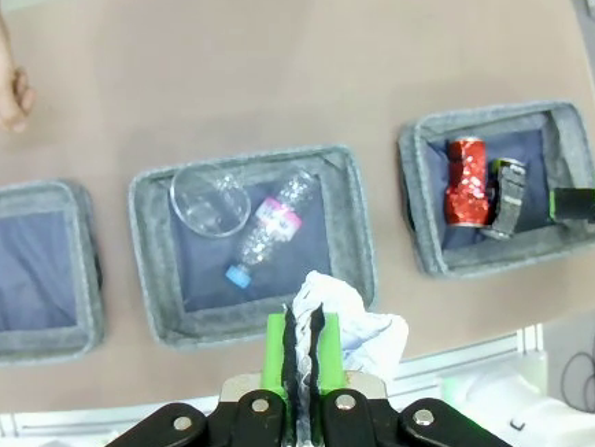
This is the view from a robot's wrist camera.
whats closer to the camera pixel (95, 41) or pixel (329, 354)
Pixel (329, 354)
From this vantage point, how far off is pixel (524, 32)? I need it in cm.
About 73 centimeters
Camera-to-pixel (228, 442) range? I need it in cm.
About 10 centimeters
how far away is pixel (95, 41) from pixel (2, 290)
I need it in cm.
About 38 centimeters
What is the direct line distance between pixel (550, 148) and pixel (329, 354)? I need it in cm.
About 71 centimeters
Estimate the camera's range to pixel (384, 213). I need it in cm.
About 70 centimeters
